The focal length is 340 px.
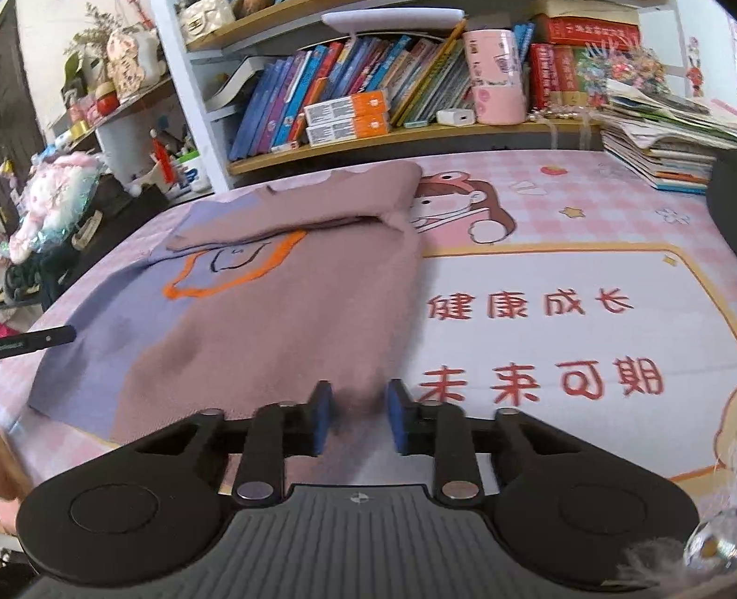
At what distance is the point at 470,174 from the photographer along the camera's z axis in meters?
0.416

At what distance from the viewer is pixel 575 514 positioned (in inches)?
1.72

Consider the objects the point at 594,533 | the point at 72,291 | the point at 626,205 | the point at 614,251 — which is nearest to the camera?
the point at 594,533

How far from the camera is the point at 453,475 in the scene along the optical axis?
2.38 inches

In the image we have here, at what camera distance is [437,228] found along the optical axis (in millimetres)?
307

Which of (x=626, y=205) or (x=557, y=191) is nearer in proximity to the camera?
(x=626, y=205)

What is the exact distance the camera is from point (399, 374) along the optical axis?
173mm

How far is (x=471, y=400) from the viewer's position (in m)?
0.157

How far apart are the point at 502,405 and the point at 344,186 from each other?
32.1 centimetres

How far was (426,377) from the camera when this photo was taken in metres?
0.175

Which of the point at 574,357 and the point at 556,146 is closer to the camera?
the point at 574,357

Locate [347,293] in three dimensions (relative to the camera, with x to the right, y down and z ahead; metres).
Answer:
(-0.013, -0.004, 0.218)

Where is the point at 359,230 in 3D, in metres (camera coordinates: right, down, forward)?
(-0.008, -0.063, 0.314)

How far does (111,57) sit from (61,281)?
51.0 centimetres

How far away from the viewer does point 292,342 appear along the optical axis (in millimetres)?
188

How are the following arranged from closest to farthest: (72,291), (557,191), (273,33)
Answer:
(557,191)
(72,291)
(273,33)

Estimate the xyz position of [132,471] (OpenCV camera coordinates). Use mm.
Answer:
(-47, 34, 51)

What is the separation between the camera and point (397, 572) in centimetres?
3.7

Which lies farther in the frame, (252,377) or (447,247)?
(447,247)

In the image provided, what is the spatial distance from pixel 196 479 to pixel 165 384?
0.153 m

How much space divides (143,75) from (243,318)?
644 mm

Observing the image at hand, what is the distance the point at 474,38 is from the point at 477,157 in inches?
7.83

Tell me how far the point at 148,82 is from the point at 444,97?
606 millimetres
